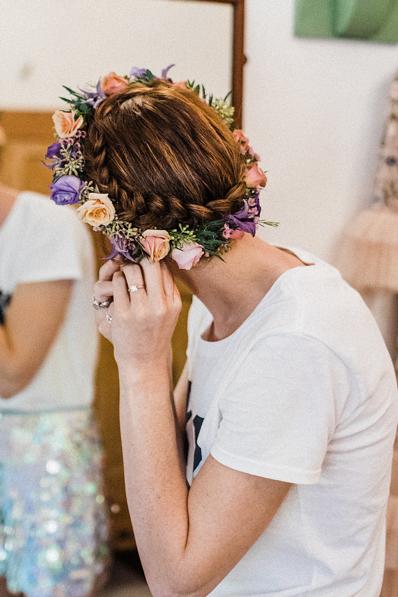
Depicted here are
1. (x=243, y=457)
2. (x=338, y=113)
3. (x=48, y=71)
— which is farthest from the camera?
(x=338, y=113)

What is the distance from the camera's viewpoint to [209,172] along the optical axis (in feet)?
3.07

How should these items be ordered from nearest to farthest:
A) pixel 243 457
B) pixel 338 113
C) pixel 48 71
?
pixel 243 457, pixel 48 71, pixel 338 113

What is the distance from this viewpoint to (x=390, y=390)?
102 cm

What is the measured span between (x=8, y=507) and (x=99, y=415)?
200mm

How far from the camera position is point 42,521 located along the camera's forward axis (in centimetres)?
136

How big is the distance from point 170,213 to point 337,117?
783 millimetres

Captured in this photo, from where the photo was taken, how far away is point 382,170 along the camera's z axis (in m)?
1.62

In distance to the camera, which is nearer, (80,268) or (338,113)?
(80,268)

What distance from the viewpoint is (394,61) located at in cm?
167

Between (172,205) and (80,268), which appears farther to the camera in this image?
(80,268)

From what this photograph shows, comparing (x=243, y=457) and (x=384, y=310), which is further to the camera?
(x=384, y=310)

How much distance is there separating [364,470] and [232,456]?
18cm

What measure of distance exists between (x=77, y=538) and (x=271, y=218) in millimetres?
655

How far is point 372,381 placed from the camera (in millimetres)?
973

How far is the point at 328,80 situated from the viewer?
159 centimetres

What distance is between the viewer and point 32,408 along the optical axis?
1.34 metres

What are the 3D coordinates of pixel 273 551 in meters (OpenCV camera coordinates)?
(0.09, 0.30, 1.03)

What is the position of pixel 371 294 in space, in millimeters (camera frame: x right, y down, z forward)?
(345, -10, 1704)

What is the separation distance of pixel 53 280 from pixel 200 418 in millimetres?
363

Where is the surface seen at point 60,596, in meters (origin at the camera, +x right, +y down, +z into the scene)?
(-0.22, 0.48, 1.38)

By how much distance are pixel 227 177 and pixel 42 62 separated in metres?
0.46

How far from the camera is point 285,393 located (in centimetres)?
92
